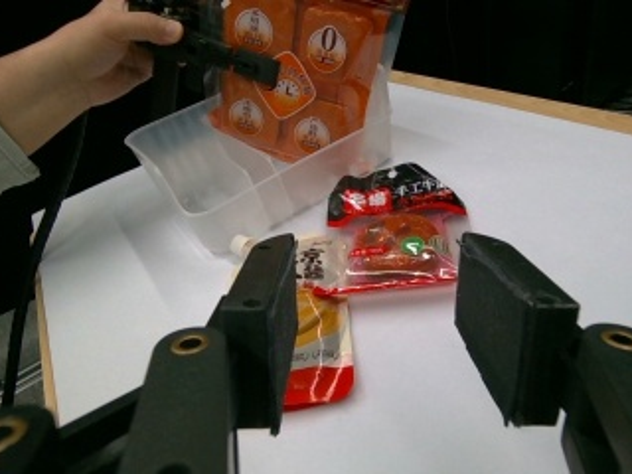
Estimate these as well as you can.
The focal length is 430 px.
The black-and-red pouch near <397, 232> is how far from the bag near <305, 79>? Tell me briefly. 17.5 centimetres or so.
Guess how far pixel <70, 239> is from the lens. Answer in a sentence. I'd say 48.1 centimetres.
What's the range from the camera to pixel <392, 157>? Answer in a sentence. It's about 45.2 centimetres away.
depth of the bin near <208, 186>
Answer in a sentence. The camera is 48.2 centimetres from the bin near <208, 186>.
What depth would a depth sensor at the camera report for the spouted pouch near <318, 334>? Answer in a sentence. The spouted pouch near <318, 334> sits about 26.9 centimetres away.
